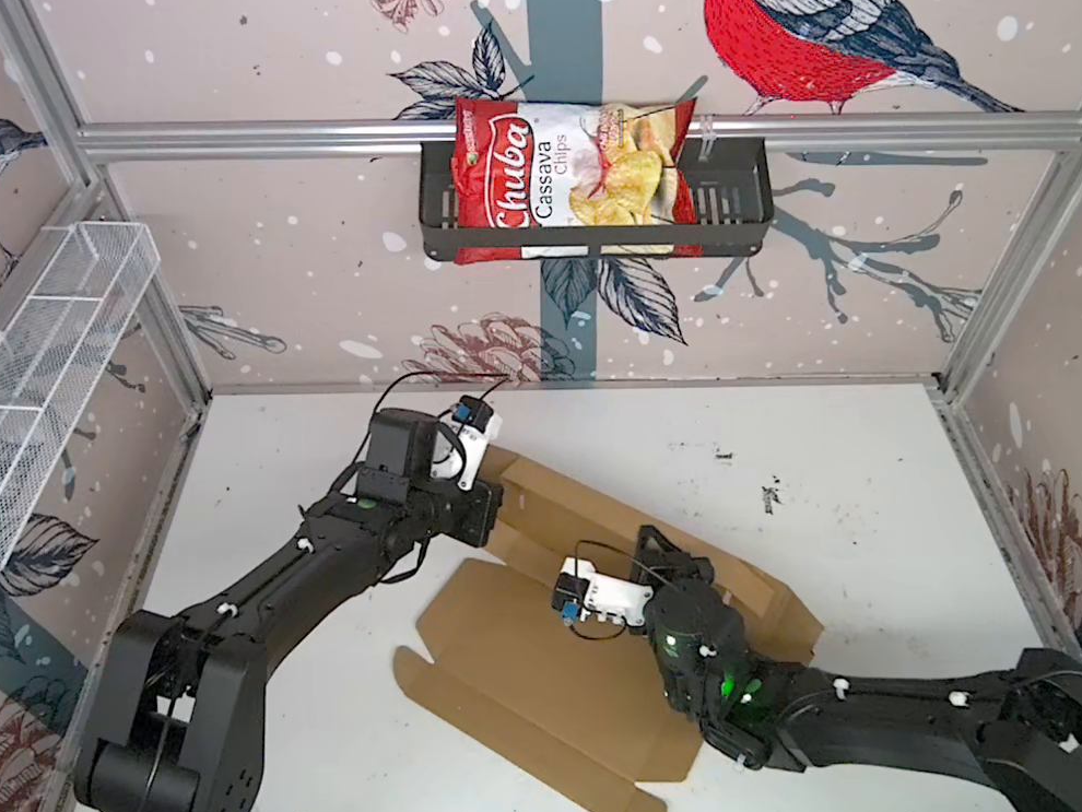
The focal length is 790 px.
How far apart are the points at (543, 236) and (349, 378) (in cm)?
49.1
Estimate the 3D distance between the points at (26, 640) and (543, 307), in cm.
77.4
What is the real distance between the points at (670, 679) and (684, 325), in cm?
65.9
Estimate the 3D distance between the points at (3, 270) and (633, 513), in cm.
73.0
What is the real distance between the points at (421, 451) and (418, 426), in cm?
2.5
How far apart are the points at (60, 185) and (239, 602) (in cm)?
71.2
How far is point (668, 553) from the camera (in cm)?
81.7
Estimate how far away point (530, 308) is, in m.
1.17
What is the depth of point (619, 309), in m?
1.19
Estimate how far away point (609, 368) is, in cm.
125.4
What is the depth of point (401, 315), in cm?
118.5
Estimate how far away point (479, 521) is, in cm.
81.2
